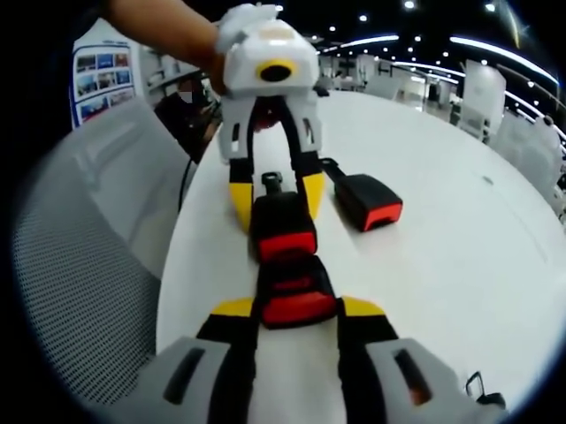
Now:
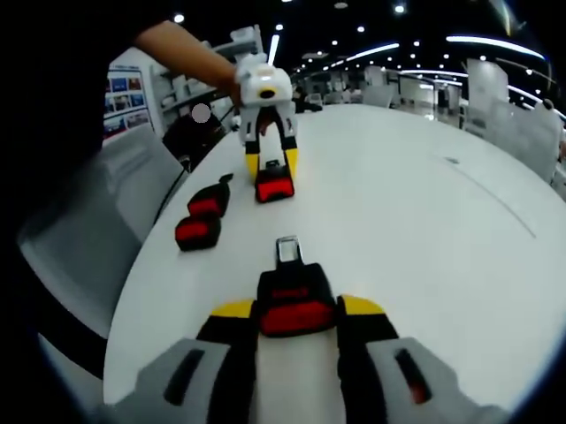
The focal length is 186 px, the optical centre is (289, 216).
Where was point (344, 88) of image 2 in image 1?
[335, 74]
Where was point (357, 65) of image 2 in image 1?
[350, 53]
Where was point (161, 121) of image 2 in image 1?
[147, 100]
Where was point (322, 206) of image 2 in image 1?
[428, 236]
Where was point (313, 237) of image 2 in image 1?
[439, 280]
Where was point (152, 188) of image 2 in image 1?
[151, 188]
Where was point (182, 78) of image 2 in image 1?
[169, 56]
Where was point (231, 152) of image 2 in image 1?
hidden
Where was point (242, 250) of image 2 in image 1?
hidden
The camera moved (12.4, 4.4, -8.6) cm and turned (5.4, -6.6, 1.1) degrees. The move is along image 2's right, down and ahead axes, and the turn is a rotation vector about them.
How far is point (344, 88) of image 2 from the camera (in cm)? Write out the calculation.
In image 1: (335, 74)
Lens distortion: too large to triangulate
Depth ≈ 459.5 cm
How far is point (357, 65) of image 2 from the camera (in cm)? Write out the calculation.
In image 1: (350, 53)
Lens distortion: too large to triangulate
Depth ≈ 426.0 cm
